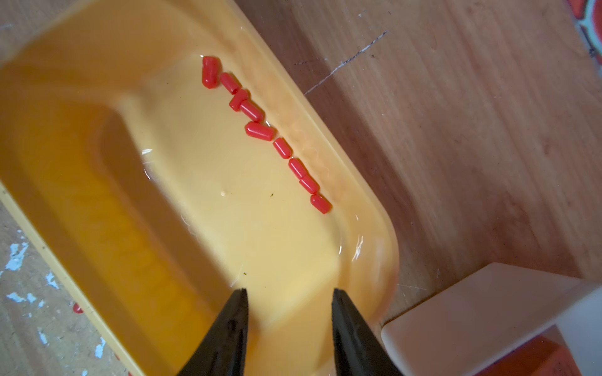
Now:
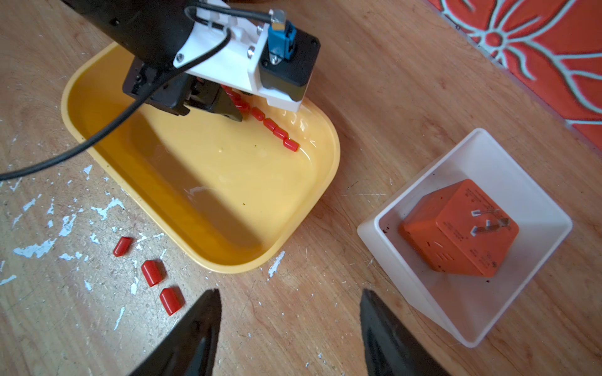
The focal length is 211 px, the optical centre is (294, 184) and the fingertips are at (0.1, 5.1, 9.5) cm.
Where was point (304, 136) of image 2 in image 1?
[341, 201]
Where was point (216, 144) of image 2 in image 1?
[219, 182]
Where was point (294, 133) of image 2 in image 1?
[328, 187]
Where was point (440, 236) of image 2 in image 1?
out of view
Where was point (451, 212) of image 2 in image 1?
out of view
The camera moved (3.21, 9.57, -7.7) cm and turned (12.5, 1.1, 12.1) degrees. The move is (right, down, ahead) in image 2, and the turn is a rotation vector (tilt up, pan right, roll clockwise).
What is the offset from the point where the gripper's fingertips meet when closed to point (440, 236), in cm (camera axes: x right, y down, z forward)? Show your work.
Match in image 1: out of view, so can't triangulate
Depth: about 18.6 cm
Right of the camera: about 12.8 cm
Down from the camera: about 4.3 cm
Offset = (right, down, depth) - fingertips = (12.8, 4.3, 18.6) - (0.1, 5.1, 9.5) = (12.7, -0.8, 9.1) cm
Would the fingertips close on that exact spot? no
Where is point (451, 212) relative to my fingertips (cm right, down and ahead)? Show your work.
Match in image 1: out of view, so can't triangulate
Depth: about 18.5 cm
Right of the camera = (x - centre x) * depth / focal length = (451 - 294) * 18.5 / 211 = 13.8 cm
Down from the camera = (y - centre y) * depth / focal length = (212 - 184) * 18.5 / 211 = 2.5 cm
Offset = (right, down, depth) - fingertips = (13.8, 2.5, 18.5) - (0.1, 5.1, 9.5) = (13.7, -2.6, 9.0) cm
Would the fingertips close on that exact spot? no
